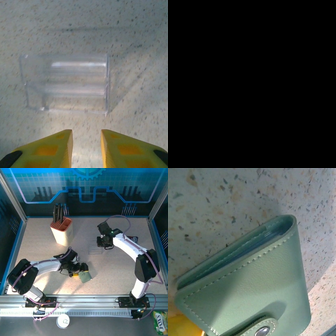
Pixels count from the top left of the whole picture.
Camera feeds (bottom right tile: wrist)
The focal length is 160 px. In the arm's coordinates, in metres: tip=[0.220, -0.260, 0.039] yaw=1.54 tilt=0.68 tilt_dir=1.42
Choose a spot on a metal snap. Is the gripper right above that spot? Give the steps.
Metal snap: pixel (262, 332)
Going straight down, the gripper lands at: (267, 317)
Offset right in the image ~ -0.005 m
Offset up in the image ~ -0.010 m
Image right, in the arm's axes = (cos(yaw), sin(yaw)) = (cos(1.54), sin(1.54)) = (0.031, 1.000)
Image up, in the arm's axes = (-sin(yaw), cos(yaw)) = (-1.000, 0.031)
Move = offset right * image right + offset up * image up = -0.005 * (0.031, 1.000) + (-0.010) * (-1.000, 0.031) = (0.010, -0.005) m
Goal = tip + move = (0.220, -0.260) + (0.010, -0.005) = (0.230, -0.265) m
Distance to move = sqrt(0.010**2 + (-0.005)**2) = 0.011 m
Lined up (within 0.02 m)? 0.011 < 0.02, so yes
